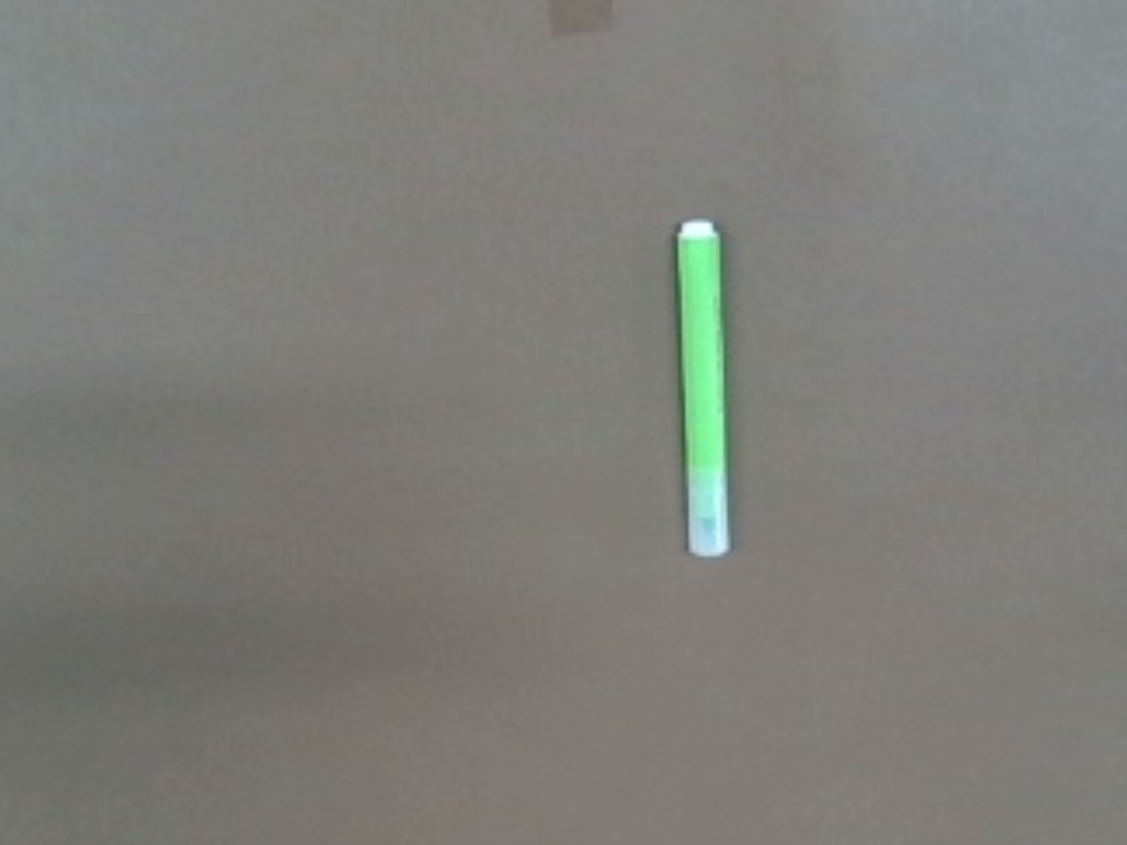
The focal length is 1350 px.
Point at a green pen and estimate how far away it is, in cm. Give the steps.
Pixel: (697, 384)
Opposite edges: (699, 220), (708, 557)
Size in the image = √((708 - 699)² + (557 - 220)²) = 337 px
Real size ≈ 13.5 cm
Distance from the camera = focal length × real size / size in the image = 1350 × 13.5 / 337 = 54.1 cm
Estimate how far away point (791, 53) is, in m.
0.513
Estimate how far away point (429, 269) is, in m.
0.530
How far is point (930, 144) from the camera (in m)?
0.519
